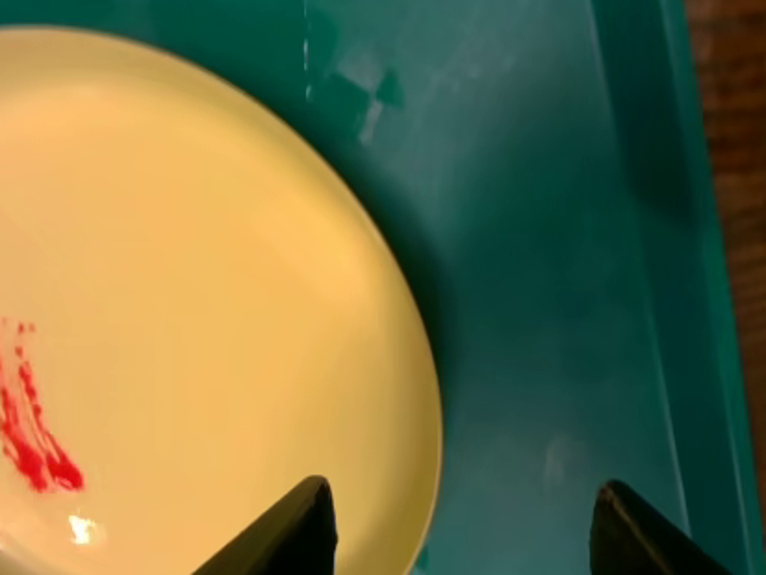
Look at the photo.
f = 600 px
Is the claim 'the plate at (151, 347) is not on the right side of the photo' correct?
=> yes
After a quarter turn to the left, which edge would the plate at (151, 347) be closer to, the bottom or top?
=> bottom
